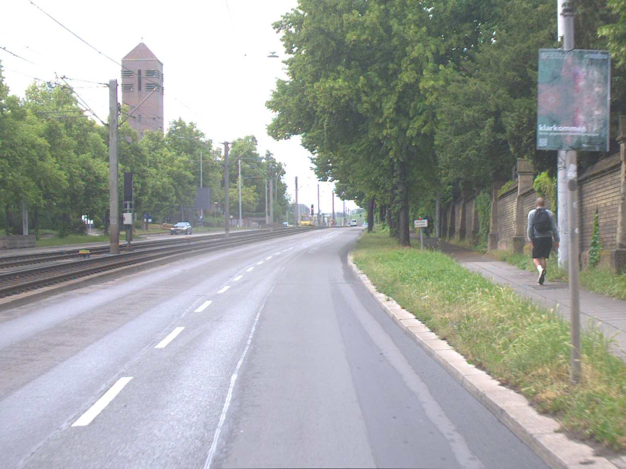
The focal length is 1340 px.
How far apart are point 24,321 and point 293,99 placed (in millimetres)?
45971

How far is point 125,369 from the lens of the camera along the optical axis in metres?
14.2

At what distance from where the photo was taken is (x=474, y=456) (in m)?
8.95

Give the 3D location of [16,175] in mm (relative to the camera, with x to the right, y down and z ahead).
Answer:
(-17018, -3348, 76953)

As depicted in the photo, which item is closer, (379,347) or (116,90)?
(379,347)

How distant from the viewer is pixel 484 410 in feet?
36.0

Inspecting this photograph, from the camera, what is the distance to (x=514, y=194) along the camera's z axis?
47.8 m

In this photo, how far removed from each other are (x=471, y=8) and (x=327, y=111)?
25.6ft

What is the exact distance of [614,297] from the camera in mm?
23726

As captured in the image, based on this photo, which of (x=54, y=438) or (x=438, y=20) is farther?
(x=438, y=20)

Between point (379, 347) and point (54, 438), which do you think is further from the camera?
point (379, 347)

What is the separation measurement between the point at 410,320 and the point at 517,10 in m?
32.4

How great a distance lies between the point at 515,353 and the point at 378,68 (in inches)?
1787

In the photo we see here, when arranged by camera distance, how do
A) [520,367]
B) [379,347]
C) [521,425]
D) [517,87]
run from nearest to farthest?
[521,425] → [520,367] → [379,347] → [517,87]

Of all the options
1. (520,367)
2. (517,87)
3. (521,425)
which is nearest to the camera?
(521,425)

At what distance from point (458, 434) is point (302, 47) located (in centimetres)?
4805

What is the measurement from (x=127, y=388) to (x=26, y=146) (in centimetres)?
6723

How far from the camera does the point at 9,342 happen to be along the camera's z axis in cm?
1771

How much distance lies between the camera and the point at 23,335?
1843 centimetres

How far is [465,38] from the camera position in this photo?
56636 mm

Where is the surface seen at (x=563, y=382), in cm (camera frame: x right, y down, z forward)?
(204, 120, 1094)

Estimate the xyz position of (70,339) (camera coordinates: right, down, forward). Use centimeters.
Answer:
(-323, 138, 1783)

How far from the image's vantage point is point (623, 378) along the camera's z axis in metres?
10.5
